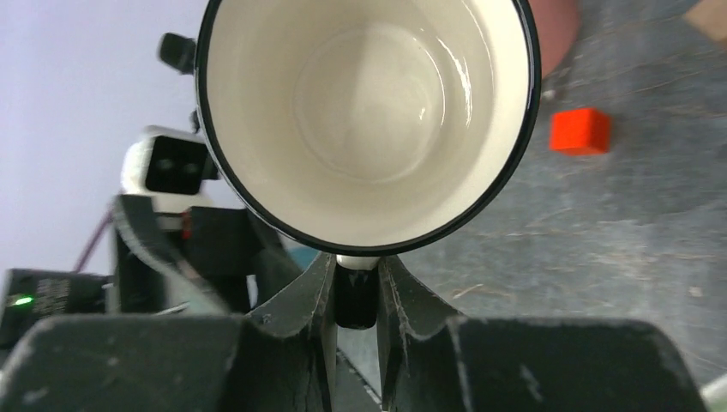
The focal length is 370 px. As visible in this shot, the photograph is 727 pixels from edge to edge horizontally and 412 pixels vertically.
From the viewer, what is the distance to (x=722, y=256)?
191mm

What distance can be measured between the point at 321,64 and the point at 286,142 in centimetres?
2.9

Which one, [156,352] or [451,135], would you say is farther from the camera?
[451,135]

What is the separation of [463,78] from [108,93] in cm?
68.1

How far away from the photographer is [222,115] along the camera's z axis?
105mm

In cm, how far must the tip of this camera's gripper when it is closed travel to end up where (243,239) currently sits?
13.8

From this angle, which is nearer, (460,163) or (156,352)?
(156,352)

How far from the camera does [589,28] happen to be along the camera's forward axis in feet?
0.851

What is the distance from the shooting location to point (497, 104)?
10.2 centimetres

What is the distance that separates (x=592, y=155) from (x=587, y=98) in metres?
0.042

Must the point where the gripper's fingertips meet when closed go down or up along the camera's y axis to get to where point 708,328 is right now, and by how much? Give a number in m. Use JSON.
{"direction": "down", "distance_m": 0.047}

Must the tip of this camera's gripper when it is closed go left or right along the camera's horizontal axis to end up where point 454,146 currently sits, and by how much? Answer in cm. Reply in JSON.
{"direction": "right", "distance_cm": 3.0}

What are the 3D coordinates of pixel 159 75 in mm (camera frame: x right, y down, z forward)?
(-349, -227, 636)

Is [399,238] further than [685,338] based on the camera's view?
No

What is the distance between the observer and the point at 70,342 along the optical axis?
0.033 m

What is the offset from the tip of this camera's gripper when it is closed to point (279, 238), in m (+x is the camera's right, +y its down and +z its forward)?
(-0.057, 0.006, 0.118)

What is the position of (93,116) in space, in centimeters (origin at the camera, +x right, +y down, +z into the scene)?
(-44.0, -14.9, 60.3)

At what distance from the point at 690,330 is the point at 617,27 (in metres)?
0.191

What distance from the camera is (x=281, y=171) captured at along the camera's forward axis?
0.383ft

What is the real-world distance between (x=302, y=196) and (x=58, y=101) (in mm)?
668

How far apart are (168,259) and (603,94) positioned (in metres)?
0.288

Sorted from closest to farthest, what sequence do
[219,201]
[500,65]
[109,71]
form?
[500,65]
[109,71]
[219,201]

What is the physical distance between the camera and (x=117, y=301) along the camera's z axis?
0.196 meters

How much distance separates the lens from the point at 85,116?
59.7 centimetres

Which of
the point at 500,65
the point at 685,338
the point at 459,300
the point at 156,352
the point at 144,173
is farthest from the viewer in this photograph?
the point at 459,300

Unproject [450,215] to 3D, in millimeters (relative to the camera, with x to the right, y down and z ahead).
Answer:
(23, 2, 98)

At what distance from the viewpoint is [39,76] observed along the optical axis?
1.827ft
